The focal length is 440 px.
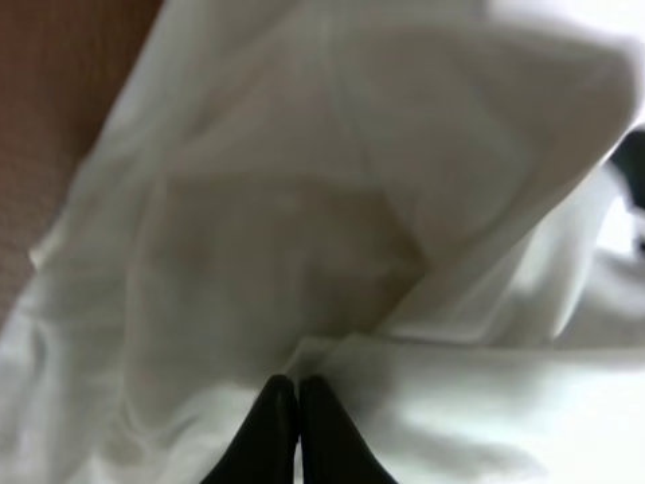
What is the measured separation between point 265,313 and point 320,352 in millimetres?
17

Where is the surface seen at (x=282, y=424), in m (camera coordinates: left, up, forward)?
(0.007, -0.030, 0.071)

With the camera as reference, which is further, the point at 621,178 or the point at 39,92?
the point at 621,178

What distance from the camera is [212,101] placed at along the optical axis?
0.095 meters

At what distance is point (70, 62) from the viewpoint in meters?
0.090

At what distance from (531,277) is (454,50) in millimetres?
62

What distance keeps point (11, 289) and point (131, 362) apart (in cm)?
3.2

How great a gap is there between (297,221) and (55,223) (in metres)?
0.055

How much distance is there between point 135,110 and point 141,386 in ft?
0.207

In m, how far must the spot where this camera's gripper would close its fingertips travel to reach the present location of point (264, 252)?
0.034

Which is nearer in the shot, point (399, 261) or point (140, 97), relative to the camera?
point (140, 97)

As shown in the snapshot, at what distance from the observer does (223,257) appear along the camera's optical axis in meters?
0.102

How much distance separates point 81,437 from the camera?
101mm

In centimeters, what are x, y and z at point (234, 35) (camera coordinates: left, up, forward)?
(1.9, 4.5, 9.3)

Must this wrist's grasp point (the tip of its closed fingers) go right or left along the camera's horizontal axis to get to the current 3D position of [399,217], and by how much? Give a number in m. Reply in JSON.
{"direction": "right", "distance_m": 0.025}

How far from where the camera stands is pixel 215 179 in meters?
0.098

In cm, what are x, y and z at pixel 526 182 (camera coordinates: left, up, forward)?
(-5.2, 1.5, 11.4)

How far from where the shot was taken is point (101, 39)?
3.59 inches

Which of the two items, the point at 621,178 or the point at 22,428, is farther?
the point at 621,178

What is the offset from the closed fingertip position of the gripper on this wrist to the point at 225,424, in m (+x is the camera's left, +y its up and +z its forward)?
(0.017, -0.010, 0.009)

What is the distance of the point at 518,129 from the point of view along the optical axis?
0.112 metres

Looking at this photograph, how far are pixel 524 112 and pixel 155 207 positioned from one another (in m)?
0.093

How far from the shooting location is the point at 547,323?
0.122m

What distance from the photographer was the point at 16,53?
87mm
